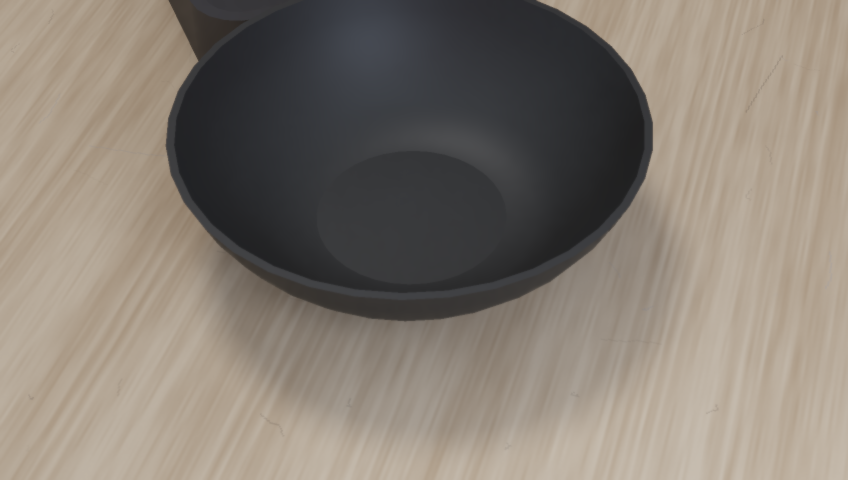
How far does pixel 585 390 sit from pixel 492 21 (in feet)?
0.537

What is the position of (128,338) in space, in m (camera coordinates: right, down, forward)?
(-0.106, 0.035, 0.518)

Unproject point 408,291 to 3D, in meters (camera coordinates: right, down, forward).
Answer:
(-0.006, 0.019, 0.527)

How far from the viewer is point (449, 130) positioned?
0.586 metres

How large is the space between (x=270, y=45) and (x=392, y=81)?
2.08 inches

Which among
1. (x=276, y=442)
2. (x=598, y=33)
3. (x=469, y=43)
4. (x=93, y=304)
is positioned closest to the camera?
(x=276, y=442)

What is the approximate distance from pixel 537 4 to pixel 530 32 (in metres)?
0.012

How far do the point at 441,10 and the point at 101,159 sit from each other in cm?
15.0

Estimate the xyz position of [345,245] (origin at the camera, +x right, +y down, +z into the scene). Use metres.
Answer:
(-0.030, 0.002, 0.544)

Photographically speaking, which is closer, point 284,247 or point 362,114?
point 284,247

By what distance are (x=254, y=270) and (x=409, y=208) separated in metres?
0.095

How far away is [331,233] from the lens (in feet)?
1.801

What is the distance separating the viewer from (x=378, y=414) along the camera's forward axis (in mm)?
494

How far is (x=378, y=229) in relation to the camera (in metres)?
0.550

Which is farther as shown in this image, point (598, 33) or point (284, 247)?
point (598, 33)

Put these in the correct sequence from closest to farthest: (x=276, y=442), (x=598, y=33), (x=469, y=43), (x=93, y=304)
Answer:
(x=276, y=442)
(x=93, y=304)
(x=469, y=43)
(x=598, y=33)

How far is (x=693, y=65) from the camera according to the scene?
0.624m

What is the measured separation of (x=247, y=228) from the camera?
531 mm

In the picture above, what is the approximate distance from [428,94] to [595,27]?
0.324ft

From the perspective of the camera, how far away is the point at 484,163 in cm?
57.5

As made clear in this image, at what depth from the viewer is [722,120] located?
1.965 ft

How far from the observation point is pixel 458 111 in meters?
0.587

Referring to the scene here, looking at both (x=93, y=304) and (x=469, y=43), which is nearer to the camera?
(x=93, y=304)
